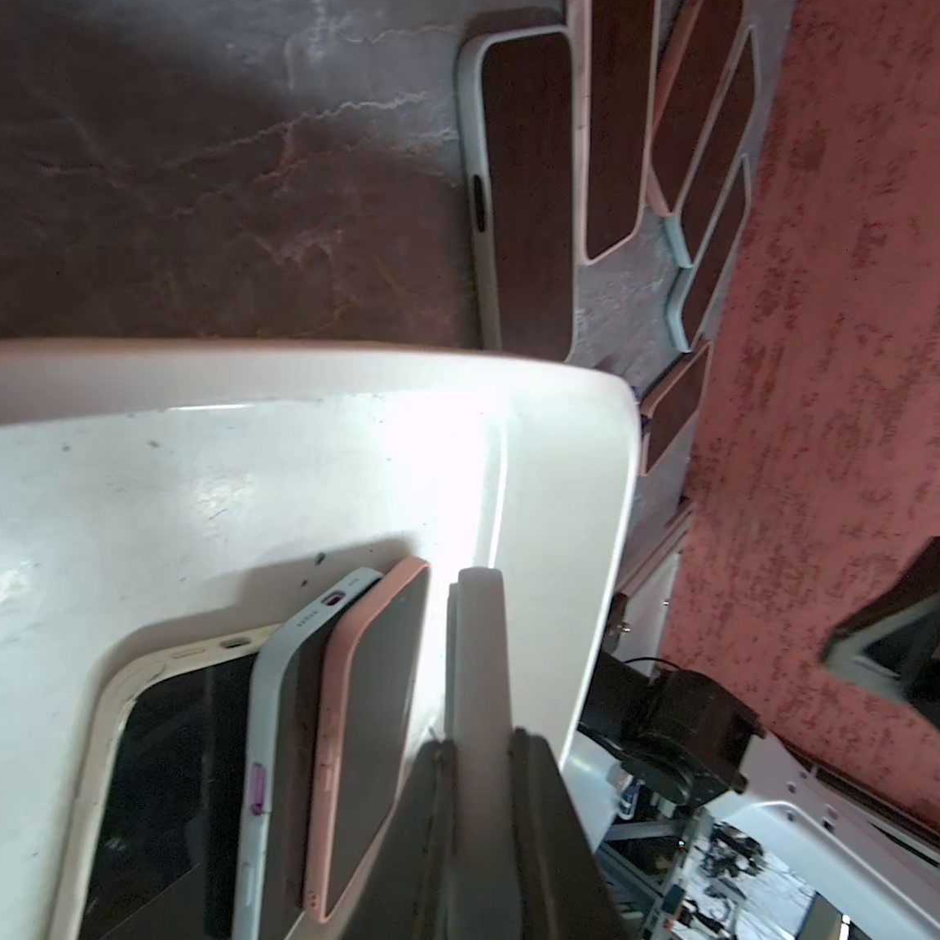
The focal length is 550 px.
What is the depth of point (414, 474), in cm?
25.2
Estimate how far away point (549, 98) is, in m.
0.239
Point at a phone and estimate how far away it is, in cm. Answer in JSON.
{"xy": [372, 649], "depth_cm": 22.0}
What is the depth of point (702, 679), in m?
0.459
